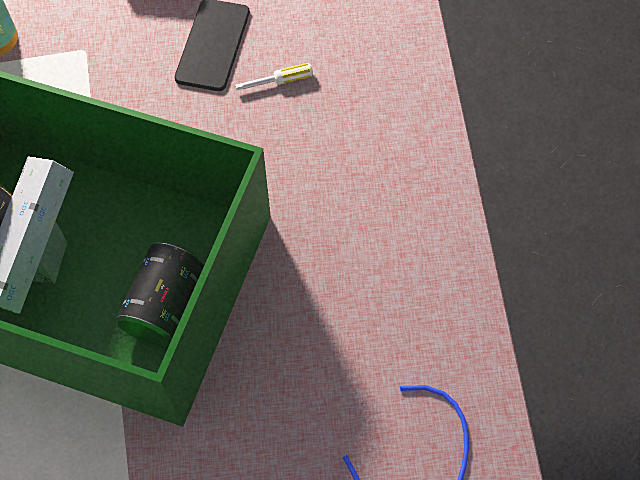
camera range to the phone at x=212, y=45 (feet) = 4.4
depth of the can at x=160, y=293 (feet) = 3.6
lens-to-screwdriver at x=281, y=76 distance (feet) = 4.3
